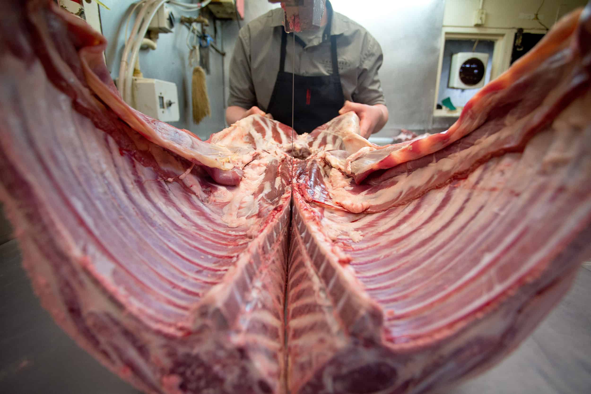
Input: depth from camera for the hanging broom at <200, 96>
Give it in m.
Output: 1.577 meters
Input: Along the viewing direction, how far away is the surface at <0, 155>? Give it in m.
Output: 0.427 meters
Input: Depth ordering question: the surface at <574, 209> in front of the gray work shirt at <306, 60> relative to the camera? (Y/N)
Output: Y
